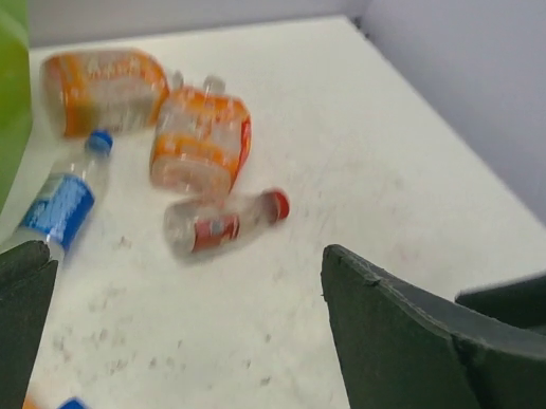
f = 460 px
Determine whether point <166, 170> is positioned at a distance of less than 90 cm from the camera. yes
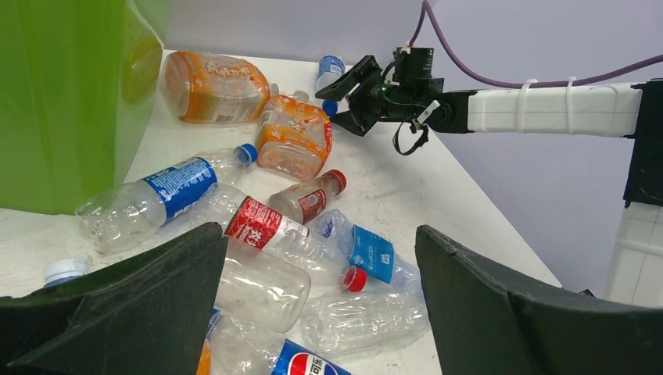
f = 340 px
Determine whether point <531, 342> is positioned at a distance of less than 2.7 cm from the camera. no
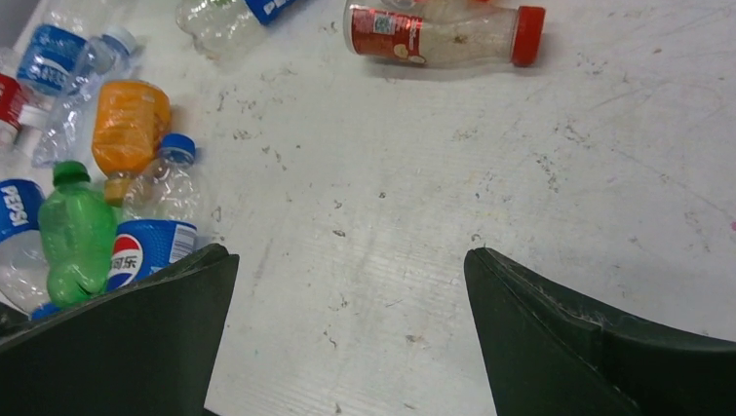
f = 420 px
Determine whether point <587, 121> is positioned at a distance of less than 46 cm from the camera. yes
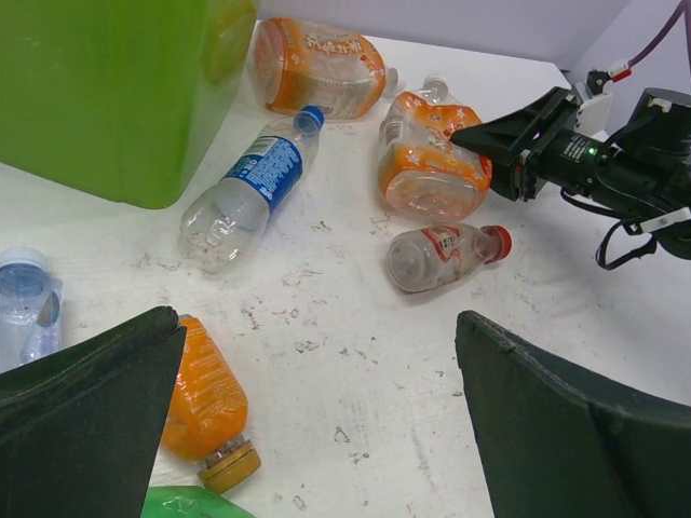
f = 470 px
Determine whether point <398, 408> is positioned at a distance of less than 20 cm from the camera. no
